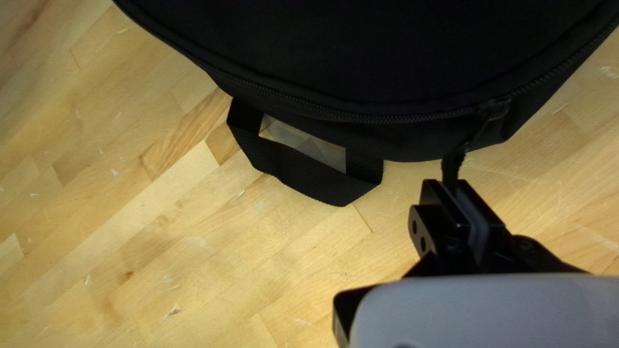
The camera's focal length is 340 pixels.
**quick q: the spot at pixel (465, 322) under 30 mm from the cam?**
Nope.

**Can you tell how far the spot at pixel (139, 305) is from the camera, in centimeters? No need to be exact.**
29 cm.

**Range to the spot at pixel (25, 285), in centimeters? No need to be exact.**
33 cm.

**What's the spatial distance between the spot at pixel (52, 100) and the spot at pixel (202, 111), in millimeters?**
172 mm.

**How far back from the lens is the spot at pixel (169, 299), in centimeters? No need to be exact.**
28 cm.

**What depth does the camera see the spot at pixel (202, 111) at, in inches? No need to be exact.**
11 in.

